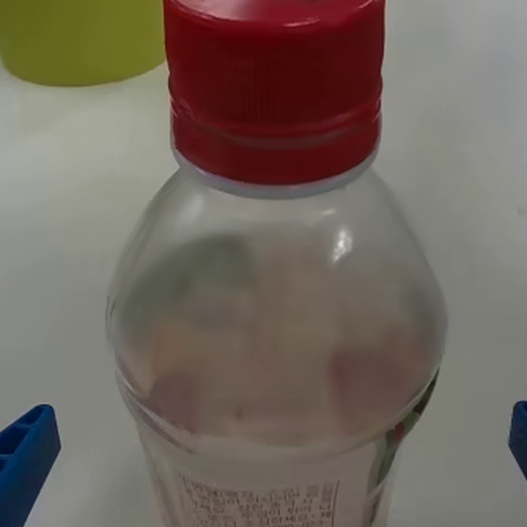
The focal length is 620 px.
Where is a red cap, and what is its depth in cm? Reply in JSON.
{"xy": [266, 65], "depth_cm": 7.5}
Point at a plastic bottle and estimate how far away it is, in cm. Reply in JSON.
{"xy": [271, 342], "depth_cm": 9.7}
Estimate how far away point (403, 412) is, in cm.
11.0
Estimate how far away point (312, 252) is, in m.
0.094
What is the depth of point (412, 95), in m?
0.495
